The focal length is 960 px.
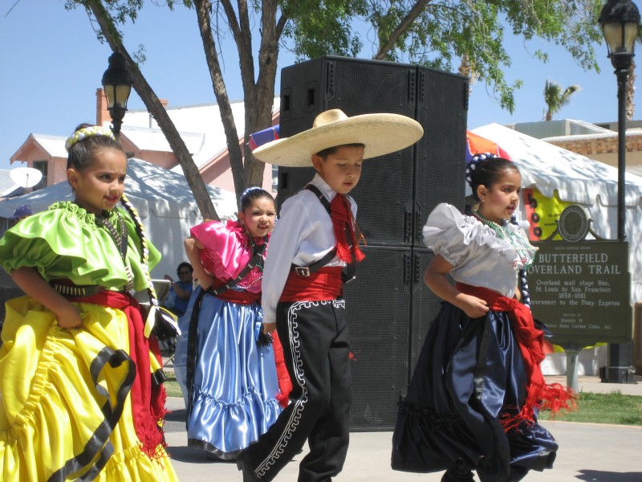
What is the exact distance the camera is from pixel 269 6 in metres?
13.2

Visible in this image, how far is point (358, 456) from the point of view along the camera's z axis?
6266 mm

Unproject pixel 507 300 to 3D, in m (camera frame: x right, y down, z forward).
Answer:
(0.92, 0.29, 4.74)

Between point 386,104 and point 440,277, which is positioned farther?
point 386,104

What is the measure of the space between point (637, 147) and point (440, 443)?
62.0 ft

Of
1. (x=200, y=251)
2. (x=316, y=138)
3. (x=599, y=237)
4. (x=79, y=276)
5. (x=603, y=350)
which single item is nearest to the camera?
(x=79, y=276)

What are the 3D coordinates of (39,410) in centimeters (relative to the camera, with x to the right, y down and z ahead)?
(-109, 66, 375)

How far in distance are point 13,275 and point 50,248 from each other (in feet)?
0.77

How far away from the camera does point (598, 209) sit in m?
14.3

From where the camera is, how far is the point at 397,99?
7.50 metres

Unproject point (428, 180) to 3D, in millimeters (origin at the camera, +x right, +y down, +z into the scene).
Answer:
(859, -482, 7672)

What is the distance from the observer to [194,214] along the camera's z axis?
744 inches

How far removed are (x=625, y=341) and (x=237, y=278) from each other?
6174mm

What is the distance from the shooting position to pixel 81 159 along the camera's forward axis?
408 cm

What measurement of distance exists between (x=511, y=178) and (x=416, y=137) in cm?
55

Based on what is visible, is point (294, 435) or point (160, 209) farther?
point (160, 209)

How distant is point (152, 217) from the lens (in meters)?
18.2

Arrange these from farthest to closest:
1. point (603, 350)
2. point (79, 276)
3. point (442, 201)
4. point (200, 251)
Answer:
point (603, 350)
point (442, 201)
point (200, 251)
point (79, 276)

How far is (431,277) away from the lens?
188 inches

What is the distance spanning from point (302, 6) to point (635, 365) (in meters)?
7.11

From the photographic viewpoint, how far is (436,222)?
4.77 meters

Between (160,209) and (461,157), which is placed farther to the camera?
(160,209)

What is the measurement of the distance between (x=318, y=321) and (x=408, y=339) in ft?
10.5
